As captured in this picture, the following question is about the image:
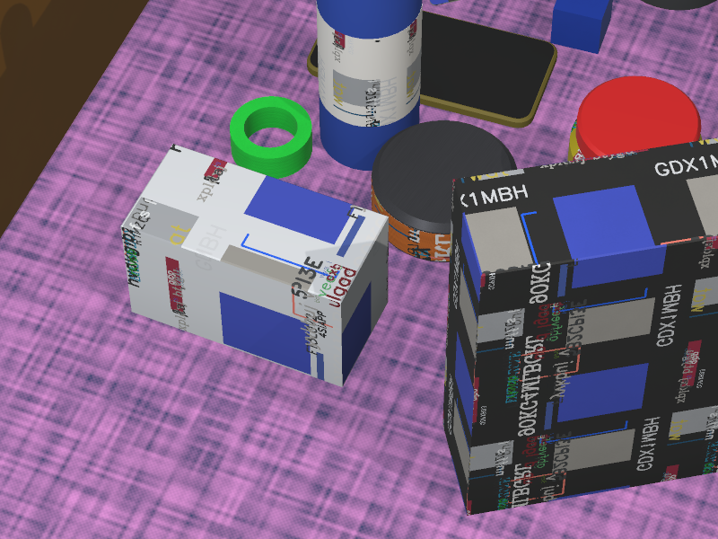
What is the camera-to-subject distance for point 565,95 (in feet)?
4.916

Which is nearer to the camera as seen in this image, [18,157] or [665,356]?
[665,356]

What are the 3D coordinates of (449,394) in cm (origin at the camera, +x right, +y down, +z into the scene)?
(4.8, 6.7, 130.9)

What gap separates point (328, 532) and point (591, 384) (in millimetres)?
173

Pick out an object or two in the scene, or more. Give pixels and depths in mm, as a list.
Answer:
- cube (581, 23): 1503 mm
- box (257, 263): 1320 mm

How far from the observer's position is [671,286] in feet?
3.885

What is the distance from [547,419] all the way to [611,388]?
0.037 m

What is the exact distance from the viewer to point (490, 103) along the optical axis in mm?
1484

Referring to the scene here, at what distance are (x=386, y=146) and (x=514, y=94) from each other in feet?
0.343

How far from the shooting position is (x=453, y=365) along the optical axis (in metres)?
1.276

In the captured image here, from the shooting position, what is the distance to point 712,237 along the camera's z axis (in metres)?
1.160

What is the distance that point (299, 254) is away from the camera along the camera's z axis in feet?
4.342

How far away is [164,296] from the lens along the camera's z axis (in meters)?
1.372

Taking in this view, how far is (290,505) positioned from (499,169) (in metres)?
0.240

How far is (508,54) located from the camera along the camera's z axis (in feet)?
4.948

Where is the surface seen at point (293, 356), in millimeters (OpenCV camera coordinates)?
(-37, 48, 1363)

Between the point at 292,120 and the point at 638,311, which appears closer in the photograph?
the point at 638,311

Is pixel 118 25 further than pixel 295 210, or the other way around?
pixel 118 25
